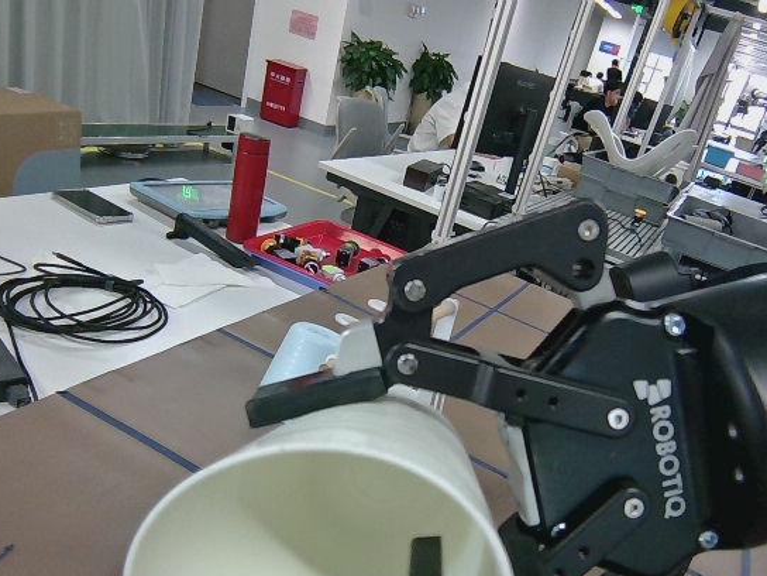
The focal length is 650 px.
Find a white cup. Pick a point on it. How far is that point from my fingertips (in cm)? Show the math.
Where the fingertips would meet: pixel (484, 575), depth ~ 16.0 cm
White cup: pixel (286, 537), depth ~ 21.0 cm
Forward = object depth - fingertip depth = 21.0 - 16.0 = 5.0 cm
Right of the fingertips ~ -6.0 cm
Down from the fingertips ~ 0.5 cm
Distance = sqrt(forward**2 + right**2 + down**2) = sqrt(5.0**2 + (-6.0)**2 + 0.5**2) = 7.8 cm
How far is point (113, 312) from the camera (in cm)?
97.7
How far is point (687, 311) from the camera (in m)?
0.179
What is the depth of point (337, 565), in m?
0.217
